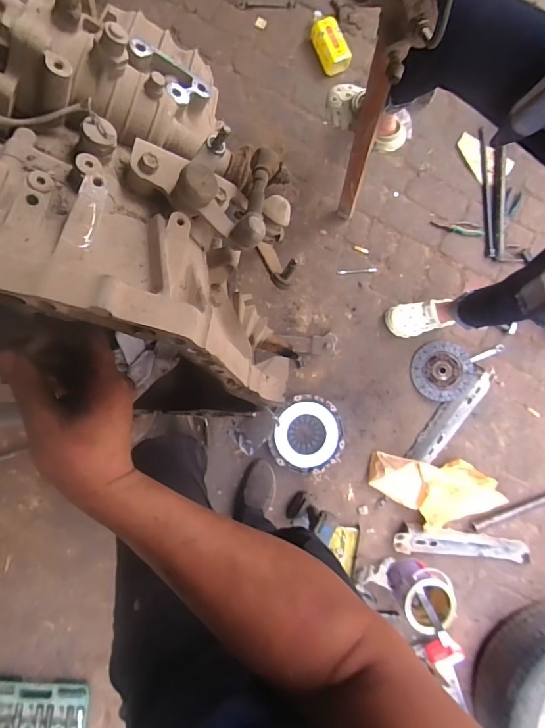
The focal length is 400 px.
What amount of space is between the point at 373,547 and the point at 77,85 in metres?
1.437

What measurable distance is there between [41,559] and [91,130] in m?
1.386

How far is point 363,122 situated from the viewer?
972mm

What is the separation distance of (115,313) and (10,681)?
1.572m

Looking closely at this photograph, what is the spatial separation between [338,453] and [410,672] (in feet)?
3.445

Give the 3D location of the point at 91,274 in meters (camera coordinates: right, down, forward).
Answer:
(-0.111, -0.055, 0.244)

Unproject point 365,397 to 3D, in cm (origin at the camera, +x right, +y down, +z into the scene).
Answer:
(31.7, 11.3, 138.6)

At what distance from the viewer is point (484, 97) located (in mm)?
639

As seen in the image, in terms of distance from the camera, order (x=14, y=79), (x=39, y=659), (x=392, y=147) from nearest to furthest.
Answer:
(x=14, y=79) → (x=392, y=147) → (x=39, y=659)

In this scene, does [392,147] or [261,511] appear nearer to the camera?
[392,147]

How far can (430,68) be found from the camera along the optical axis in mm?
713

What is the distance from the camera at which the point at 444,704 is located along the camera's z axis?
28.2 centimetres

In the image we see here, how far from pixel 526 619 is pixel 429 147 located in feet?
5.341

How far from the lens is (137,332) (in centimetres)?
26.8

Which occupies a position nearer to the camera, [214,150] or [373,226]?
[214,150]

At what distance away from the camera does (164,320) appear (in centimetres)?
25.9

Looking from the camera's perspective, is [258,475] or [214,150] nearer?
[214,150]

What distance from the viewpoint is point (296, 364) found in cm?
136.3

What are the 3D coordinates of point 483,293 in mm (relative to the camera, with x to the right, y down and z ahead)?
(531, -176, 1029)

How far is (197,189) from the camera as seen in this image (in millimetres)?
315

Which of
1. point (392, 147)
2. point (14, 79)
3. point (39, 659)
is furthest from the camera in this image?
point (39, 659)

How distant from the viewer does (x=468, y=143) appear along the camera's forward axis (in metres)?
1.336

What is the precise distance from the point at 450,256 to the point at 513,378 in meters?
0.475
